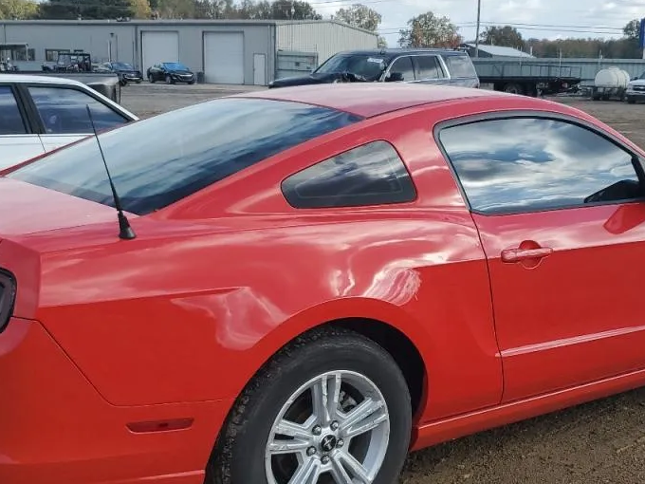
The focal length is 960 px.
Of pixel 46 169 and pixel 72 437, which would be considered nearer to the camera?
pixel 72 437

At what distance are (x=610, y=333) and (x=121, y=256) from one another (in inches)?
85.1

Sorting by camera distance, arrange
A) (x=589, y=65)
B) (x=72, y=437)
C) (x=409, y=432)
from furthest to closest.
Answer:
(x=589, y=65)
(x=409, y=432)
(x=72, y=437)

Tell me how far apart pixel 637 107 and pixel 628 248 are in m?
35.3

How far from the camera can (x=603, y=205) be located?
13.3 ft

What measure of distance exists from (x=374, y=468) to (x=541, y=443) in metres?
1.15

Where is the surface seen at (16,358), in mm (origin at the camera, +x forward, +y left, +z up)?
(2684, 835, -320)

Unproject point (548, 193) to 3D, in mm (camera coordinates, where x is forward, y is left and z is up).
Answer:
(3916, -926, 201)

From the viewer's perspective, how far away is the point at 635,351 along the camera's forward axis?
13.6 feet

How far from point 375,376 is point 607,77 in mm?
41937

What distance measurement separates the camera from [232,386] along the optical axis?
2.96 meters

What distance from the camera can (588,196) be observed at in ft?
13.2

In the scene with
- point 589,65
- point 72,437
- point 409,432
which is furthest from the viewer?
point 589,65

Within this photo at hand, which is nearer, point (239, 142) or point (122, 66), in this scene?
point (239, 142)

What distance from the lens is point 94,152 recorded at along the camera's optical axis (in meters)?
4.03

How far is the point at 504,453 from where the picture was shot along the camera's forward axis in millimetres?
4084

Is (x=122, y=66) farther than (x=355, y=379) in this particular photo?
Yes

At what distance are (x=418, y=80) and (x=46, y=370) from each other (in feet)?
52.3

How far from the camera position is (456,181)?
3.66 metres

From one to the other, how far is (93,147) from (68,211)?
102 cm

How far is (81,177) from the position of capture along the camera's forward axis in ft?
12.0

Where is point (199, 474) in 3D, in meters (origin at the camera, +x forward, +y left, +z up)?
(2.99, 0.38, -0.72)

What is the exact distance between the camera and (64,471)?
280cm
